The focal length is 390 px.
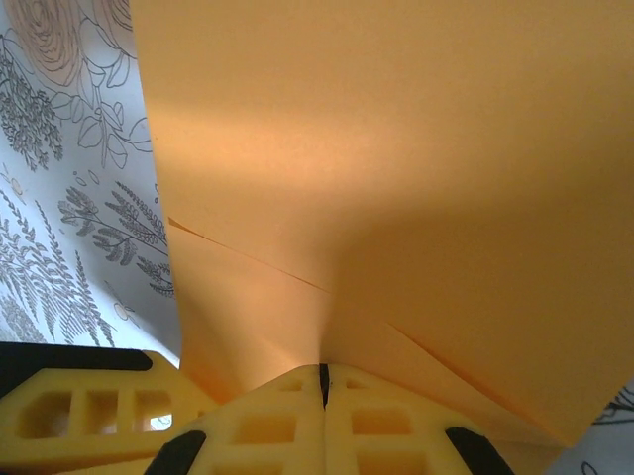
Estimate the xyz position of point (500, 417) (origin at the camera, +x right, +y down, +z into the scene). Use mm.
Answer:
(33, 33, 69)

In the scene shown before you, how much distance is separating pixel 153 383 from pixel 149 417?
0.44 inches

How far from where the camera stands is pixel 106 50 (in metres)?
0.094

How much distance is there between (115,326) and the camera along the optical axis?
0.534ft

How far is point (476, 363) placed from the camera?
0.223 ft

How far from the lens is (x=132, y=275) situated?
0.442 ft

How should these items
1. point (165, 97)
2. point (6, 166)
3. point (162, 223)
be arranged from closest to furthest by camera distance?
point (165, 97)
point (162, 223)
point (6, 166)

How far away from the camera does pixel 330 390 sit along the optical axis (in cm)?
7.6

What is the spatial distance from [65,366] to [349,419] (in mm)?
74

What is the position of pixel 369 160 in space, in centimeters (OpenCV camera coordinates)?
(0.8, -1.2, 6.3)

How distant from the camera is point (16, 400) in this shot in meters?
0.086

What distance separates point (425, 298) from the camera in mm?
68

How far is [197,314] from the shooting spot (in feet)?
0.376

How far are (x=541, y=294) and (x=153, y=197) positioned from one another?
3.81 inches

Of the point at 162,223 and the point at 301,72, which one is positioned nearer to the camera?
the point at 301,72

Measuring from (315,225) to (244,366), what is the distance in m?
0.058

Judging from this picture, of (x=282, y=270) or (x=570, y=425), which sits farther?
(x=282, y=270)
